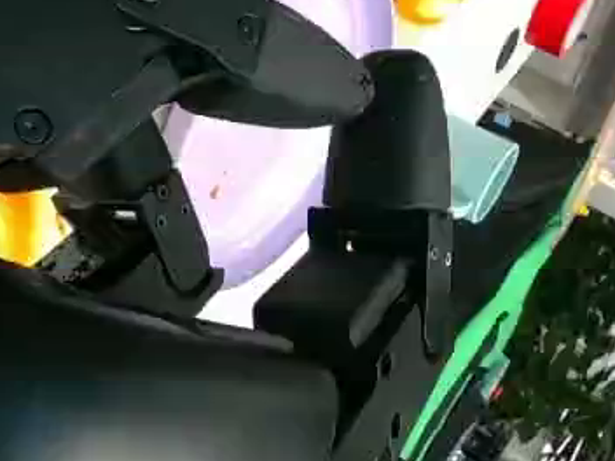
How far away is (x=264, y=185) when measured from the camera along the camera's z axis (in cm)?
42.6

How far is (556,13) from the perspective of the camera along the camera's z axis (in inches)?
29.87

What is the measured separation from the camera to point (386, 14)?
410mm

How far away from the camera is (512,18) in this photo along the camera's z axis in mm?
721

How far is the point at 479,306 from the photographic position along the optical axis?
40.85 inches

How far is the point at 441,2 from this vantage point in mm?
434

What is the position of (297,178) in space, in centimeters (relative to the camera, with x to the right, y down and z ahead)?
(-0.6, -3.4, 45.1)

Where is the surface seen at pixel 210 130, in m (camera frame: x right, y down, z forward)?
(-0.048, -0.051, 0.348)

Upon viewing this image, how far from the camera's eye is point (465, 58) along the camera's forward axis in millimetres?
651

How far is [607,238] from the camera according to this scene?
3808 mm

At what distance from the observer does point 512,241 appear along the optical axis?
3.627ft
